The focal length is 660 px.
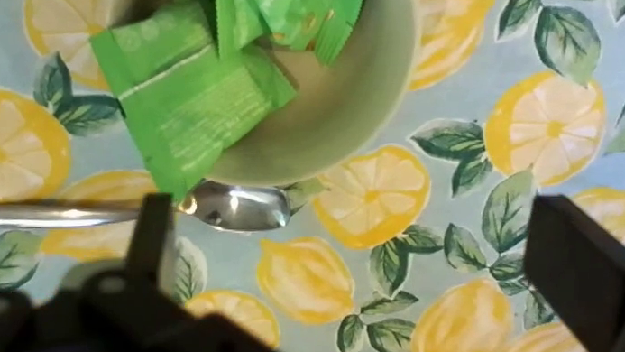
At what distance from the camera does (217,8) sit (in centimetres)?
30.0

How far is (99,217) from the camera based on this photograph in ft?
1.302

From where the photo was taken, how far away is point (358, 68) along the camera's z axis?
1.137 ft

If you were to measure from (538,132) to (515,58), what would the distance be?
5.2 cm

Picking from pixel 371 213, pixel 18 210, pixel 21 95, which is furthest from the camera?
pixel 371 213

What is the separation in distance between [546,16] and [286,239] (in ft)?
0.661

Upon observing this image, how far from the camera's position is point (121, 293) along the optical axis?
0.363 feet

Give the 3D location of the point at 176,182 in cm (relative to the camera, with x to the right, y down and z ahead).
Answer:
(-6.4, 0.3, 30.8)

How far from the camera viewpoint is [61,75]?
0.357 metres

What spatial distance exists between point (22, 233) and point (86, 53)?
4.97 inches

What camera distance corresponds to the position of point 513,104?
0.408m

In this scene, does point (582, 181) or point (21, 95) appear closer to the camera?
point (21, 95)

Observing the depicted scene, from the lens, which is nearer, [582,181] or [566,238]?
[566,238]

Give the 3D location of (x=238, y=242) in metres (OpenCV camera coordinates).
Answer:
(-0.048, 0.043, 0.424)

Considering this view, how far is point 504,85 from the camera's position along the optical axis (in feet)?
1.317

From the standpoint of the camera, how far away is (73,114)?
0.369 meters

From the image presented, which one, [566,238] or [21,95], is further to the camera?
[21,95]

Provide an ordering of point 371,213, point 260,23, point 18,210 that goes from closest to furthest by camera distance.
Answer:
point 260,23
point 18,210
point 371,213

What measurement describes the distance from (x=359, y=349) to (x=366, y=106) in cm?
21.3

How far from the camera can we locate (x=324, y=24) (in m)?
0.336

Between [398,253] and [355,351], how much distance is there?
8.4 cm

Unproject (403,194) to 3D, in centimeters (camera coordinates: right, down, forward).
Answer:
(5.6, 1.1, 42.6)

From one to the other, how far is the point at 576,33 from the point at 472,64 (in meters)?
0.060
